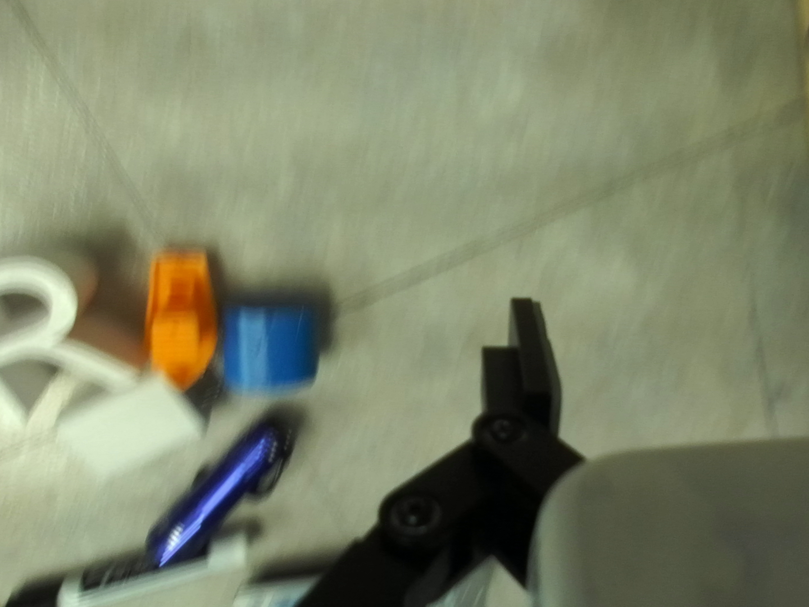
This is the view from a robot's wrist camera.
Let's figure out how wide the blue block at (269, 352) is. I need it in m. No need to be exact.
roughly 0.04 meters
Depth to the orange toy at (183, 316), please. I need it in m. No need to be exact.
0.26 meters from the camera.
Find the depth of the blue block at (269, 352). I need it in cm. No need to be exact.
The depth is 28 centimeters.
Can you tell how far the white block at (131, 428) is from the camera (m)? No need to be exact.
It's 0.28 meters away.
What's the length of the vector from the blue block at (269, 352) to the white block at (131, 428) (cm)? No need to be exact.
7 centimeters
